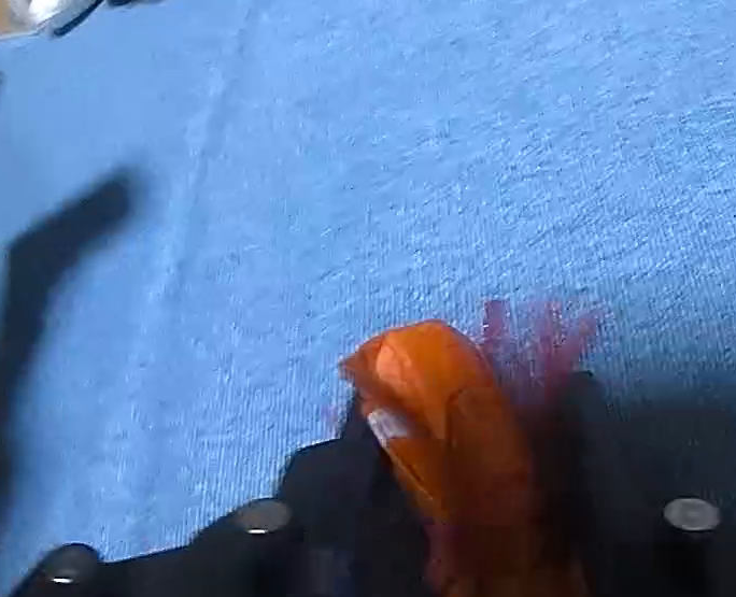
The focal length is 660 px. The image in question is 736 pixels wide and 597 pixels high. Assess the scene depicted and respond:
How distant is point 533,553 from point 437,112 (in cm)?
12.7

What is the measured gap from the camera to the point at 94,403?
0.18 metres

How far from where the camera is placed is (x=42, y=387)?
0.623 ft

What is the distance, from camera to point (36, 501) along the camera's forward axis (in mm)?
170

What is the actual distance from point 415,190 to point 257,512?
10.7 cm

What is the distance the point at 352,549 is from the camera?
8.1cm

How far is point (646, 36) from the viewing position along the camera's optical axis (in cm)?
16.9

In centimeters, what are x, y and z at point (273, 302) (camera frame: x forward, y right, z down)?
(17.2, -2.4, 0.1)

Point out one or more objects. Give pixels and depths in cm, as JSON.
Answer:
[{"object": "orange wrapper", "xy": [460, 427], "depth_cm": 10.4}]

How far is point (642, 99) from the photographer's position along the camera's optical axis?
15.9cm

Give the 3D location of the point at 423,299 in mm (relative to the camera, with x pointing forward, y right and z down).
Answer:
(155, 13, 0)

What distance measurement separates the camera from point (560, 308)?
140 millimetres

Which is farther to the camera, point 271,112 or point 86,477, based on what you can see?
point 271,112

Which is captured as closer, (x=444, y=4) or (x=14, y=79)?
(x=444, y=4)

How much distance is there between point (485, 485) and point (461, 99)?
12.0cm

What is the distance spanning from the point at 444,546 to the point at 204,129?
170 millimetres

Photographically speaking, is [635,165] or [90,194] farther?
[90,194]

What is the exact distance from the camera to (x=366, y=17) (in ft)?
0.72
